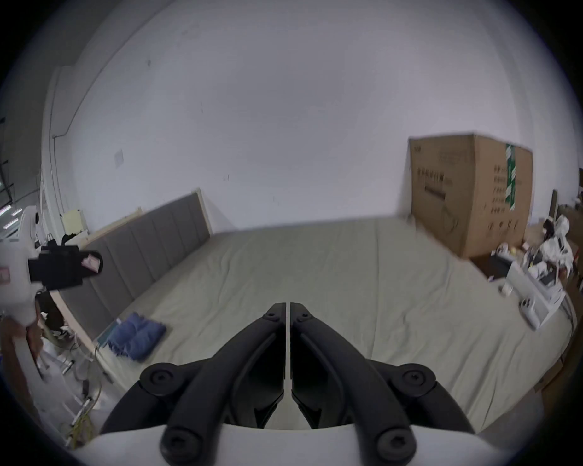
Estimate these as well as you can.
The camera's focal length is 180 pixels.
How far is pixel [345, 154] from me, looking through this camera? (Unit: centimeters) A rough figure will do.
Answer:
About 100 cm
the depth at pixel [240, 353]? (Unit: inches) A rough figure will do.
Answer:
About 2 in
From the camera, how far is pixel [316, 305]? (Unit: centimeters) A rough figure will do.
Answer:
About 52 cm
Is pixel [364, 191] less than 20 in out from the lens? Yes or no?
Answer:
No
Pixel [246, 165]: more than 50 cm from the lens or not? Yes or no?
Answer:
Yes
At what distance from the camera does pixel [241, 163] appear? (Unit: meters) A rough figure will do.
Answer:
About 1.12 m
